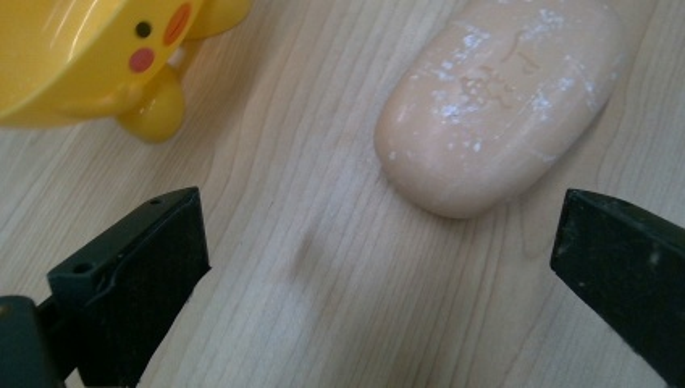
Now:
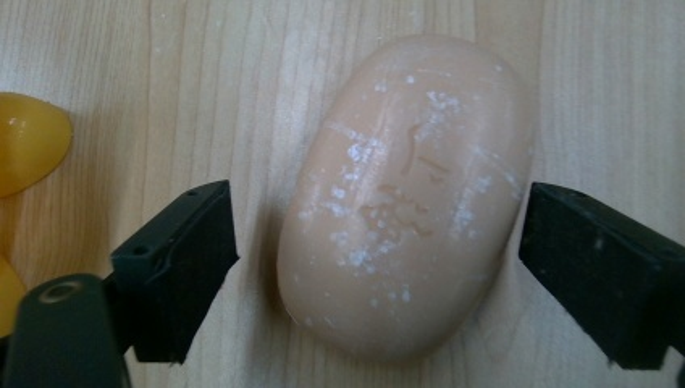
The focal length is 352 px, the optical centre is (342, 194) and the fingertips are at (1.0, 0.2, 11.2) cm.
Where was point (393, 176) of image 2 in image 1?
[494, 61]
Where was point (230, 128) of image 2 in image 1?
[367, 28]
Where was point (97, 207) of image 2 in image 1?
[251, 61]
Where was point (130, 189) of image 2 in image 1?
[278, 54]
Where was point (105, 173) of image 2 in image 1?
[264, 39]
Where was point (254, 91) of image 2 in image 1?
[393, 6]
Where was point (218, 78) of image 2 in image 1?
out of view
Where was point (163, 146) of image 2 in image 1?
[313, 30]
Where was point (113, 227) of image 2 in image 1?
[257, 77]
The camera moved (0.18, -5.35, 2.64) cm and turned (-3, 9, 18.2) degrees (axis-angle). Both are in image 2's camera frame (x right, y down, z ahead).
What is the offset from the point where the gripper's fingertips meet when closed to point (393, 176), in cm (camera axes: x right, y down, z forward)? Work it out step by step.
In image 1: (494, 61)
Lens distortion: small
With the camera's turn undone = (494, 61) rotated by (3, -9, -18.2) degrees = (386, 14)
Shift in y = 14 - 176 = -162 px
Pixels from centre = 14 - 194 = -180 px
Depth = (focal length · move down - pixels from centre · move ahead) / shift = (352 · (-5.35) - (-180) · 2.64) / (-162) = (-1883.2 - (-475.2)) / (-162) = -1408 / (-162) = 8.7 cm
Right of the camera = (x - centre x) · depth / focal length = (393 - 342) · 8.7 / 352 = 1.3 cm
Down from the camera = (y - centre y) · depth / focal length = (176 - 194) · 8.7 / 352 = -0.4 cm
From the fingertips = (right, down, depth) - fingertips = (1.3, -0.4, 8.7) - (1.0, 0.2, 11.2) = (0.3, -0.6, -2.5) cm
Between the fingers? maybe
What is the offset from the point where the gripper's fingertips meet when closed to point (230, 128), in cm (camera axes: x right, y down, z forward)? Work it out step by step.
In image 1: (367, 28)
Lens distortion: small
With the camera's turn undone = (367, 28) rotated by (3, -9, -18.2) degrees = (254, 12)
Shift in y = 12 - 128 = -116 px
Pixels from centre = 12 - 194 = -182 px
Depth = (focal length · move down - pixels from centre · move ahead) / shift = (352 · (-5.35) - (-182) · 2.64) / (-116) = (-1883.2 - (-480.48)) / (-116) = -1402.72 / (-116) = 12.1 cm
Right of the camera = (x - centre x) · depth / focal length = (230 - 342) · 12.1 / 352 = -3.9 cm
Down from the camera = (y - centre y) · depth / focal length = (128 - 194) · 12.1 / 352 = -2.3 cm
From the fingertips = (right, down, depth) - fingertips = (-3.9, -2.3, 12.1) - (1.0, 0.2, 11.2) = (-4.9, -2.5, 0.9) cm
Between the fingers? no
